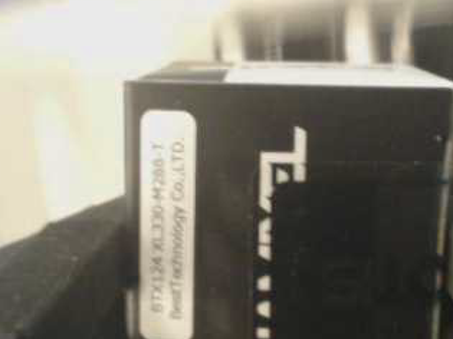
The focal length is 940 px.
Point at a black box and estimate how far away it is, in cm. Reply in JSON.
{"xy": [286, 184], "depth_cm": 13.4}
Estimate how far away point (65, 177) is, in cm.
40.1
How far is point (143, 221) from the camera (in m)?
0.137
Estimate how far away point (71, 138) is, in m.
0.397
